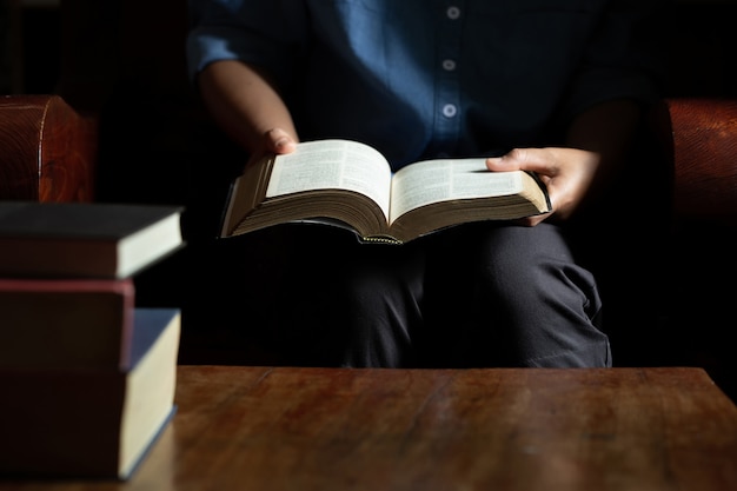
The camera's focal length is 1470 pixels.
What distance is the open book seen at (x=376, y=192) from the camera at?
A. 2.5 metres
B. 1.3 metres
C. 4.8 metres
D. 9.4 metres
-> B
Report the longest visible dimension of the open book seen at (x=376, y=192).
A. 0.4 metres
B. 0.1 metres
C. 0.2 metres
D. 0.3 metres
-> D
